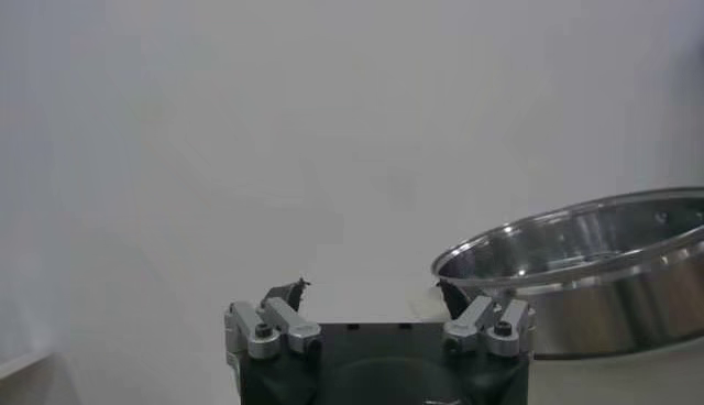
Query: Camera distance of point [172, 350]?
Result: 678 millimetres
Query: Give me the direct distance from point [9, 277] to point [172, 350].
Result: 310 millimetres
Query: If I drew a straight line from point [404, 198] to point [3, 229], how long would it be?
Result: 729 millimetres
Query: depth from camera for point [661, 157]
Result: 825 millimetres
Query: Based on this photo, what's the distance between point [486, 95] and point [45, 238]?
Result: 889 millimetres
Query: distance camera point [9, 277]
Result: 641 millimetres
